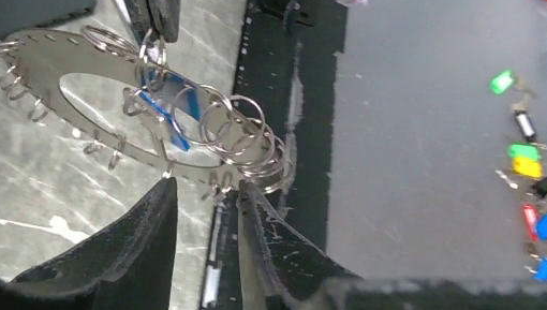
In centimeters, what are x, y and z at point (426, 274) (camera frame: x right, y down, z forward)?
(16.2, 12.7, 51.9)

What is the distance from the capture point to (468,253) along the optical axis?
556 millimetres

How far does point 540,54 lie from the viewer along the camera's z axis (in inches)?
28.70

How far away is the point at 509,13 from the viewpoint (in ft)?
2.366

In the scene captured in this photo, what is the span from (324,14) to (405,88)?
0.441ft

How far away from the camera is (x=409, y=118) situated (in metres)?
0.565

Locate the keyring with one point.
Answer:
[55, 79]

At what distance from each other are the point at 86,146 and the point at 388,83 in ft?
1.172

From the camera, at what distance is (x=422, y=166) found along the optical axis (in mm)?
556

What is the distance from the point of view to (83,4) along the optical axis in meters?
0.392

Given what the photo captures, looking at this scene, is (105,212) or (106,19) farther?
(106,19)

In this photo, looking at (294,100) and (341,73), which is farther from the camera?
(341,73)

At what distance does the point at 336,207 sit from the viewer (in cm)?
48.6

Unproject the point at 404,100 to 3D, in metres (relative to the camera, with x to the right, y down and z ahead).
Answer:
(0.156, -0.066, 0.571)

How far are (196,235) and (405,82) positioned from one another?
0.325 m

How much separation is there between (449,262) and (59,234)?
1.351ft

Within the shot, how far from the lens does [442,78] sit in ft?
2.009
